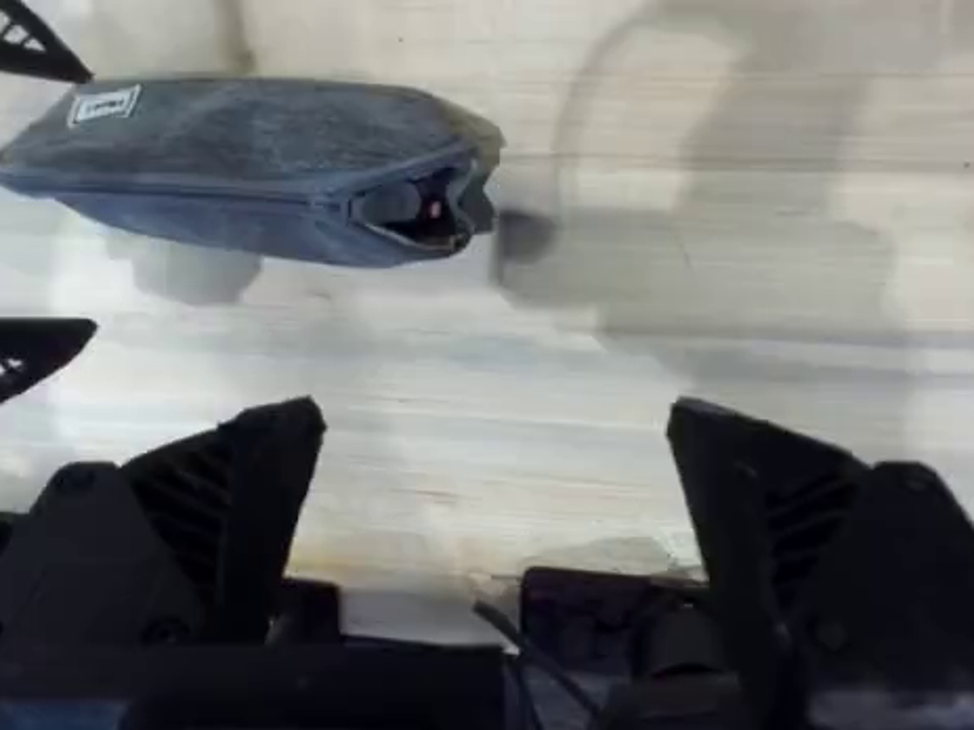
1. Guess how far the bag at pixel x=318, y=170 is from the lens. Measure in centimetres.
33.3
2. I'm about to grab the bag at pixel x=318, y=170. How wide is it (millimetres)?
81
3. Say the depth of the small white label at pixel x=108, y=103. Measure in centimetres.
37.7
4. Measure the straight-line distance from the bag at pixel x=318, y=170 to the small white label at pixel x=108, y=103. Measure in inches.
5.1
